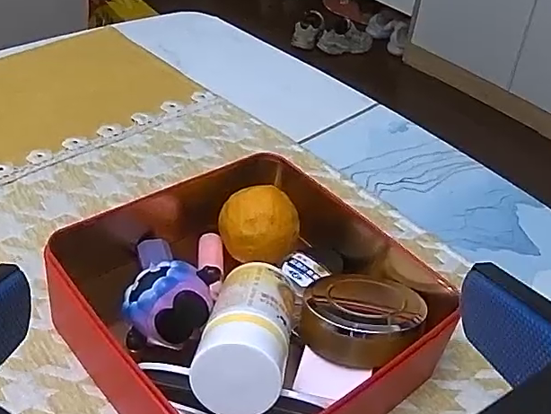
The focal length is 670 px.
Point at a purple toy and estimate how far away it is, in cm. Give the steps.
Pixel: (166, 303)
Edge pixels: (144, 338), (192, 266)
Apparent size = √((192 − 144)² + (338 − 266)²) = 87 px
Real size ≈ 4.9 cm
Depth = focal length × real size ÷ apparent size = 670 × 4.9 ÷ 87 = 37.7 cm
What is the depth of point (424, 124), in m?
2.079
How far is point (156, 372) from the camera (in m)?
0.335
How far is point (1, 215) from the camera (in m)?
0.471
